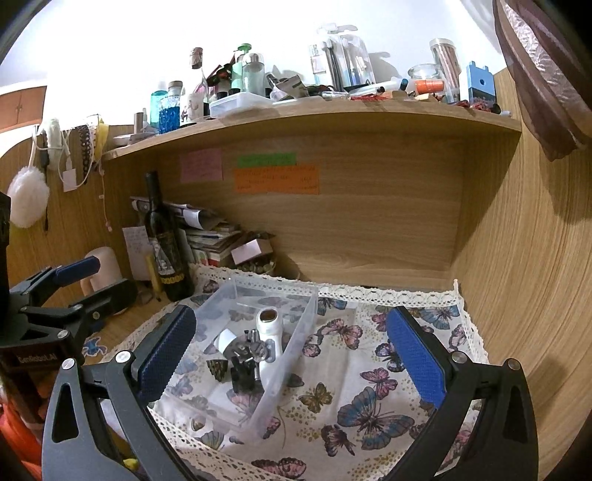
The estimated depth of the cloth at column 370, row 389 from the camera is 25.1 cm.
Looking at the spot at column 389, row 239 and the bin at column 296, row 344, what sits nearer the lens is the bin at column 296, row 344.
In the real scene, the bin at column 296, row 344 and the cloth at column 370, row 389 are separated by 12.6 cm, point to point.
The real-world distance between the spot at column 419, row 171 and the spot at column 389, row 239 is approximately 16.1 cm.
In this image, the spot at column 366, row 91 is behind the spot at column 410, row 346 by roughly 14.4 cm.
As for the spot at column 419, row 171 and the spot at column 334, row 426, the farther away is the spot at column 419, row 171.
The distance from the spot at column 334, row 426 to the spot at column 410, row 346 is 21.1 cm.
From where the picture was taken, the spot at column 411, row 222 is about 43.7 cm away.
